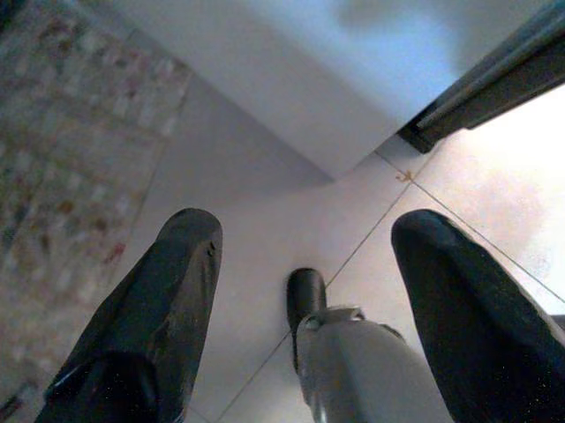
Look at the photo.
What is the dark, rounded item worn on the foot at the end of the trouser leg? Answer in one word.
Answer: Shoe
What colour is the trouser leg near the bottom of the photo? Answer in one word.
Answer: Grey
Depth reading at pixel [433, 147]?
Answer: About 0.609 m.
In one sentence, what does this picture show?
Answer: Two dark gripper fingers point down over a pale tiled floor, with a person's shoe and grey trouser leg between them, a patterned rug on the left and a white panel-like object at the top.
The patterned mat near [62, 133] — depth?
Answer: About 0.656 m.
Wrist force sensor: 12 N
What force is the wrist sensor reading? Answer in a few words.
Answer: 12 N
